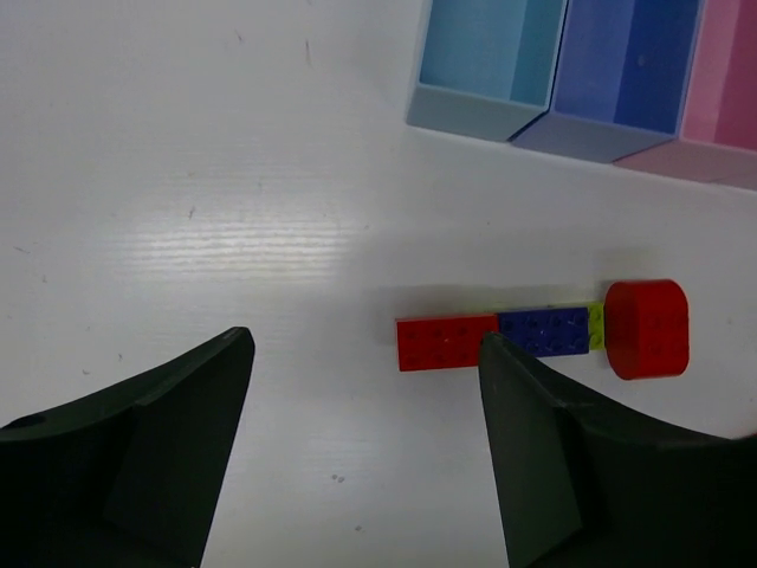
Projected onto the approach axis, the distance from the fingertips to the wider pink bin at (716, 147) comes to 14.4 cm.
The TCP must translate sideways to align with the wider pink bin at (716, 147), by 19.4 cm to the right.
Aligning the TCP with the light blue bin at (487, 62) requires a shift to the right.
